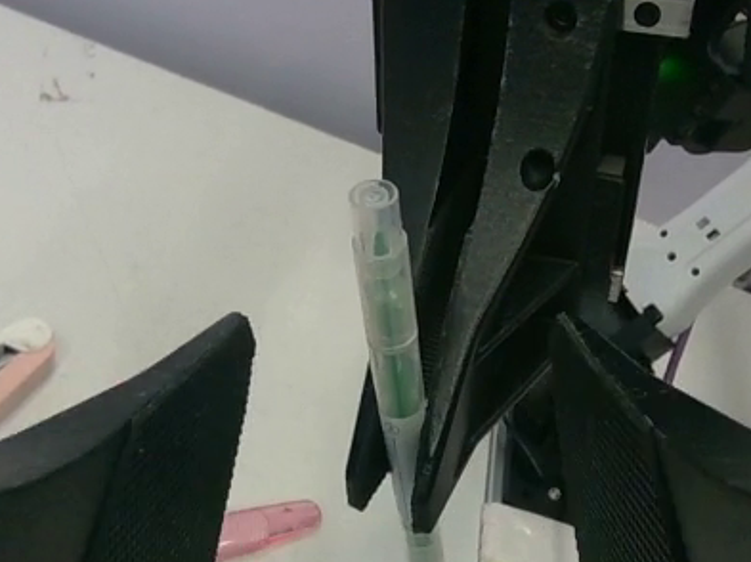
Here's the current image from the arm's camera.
If a grasp were aimed at the exact centre of this view, on which side of the pink eraser at (8, 371) would the gripper close, left or right? Answer: right
If a grayscale depth render shows close things white and distant things black, which would be whiter, the pen at (390, 331) or the pink eraser at (8, 371)? Answer: the pen
Which of the image's two halves, left or right, should you print if you want the pink eraser at (8, 371) in the print? Answer: left
